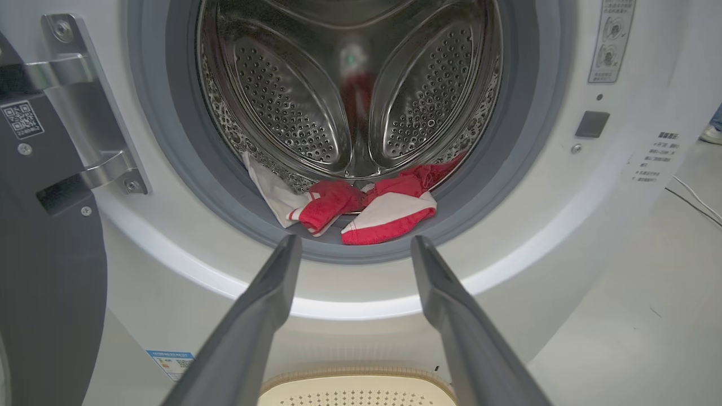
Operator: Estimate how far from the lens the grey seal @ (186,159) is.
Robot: 23.7 cm
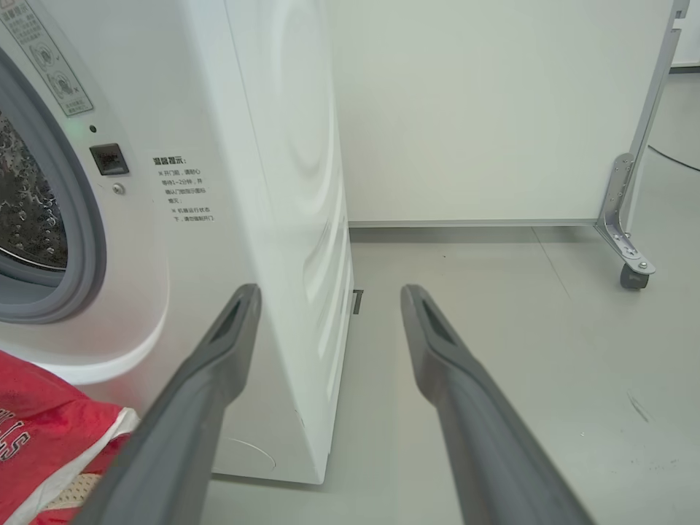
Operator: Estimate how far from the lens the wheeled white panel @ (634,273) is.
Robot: 76.8 cm
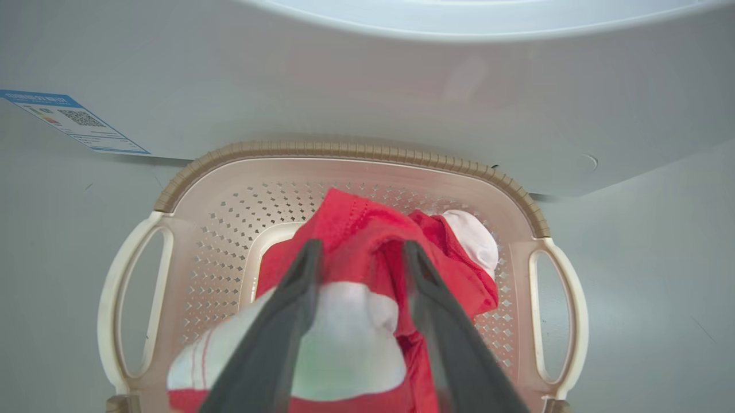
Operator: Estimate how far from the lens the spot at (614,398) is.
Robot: 38.2 cm
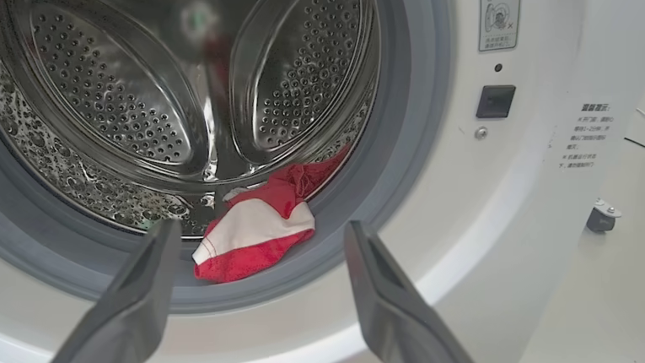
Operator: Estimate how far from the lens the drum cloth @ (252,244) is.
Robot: 30.5 cm
